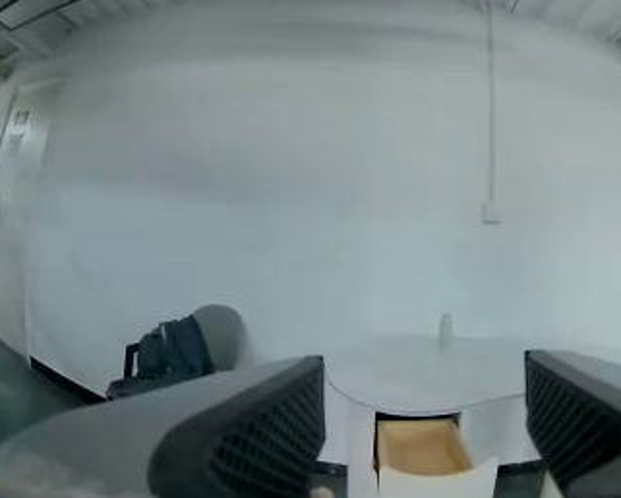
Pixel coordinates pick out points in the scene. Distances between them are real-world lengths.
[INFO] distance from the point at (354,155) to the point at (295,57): 65 centimetres
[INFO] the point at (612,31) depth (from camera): 79 centimetres
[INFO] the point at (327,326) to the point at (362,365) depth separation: 39 centimetres
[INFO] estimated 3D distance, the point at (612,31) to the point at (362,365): 225 centimetres
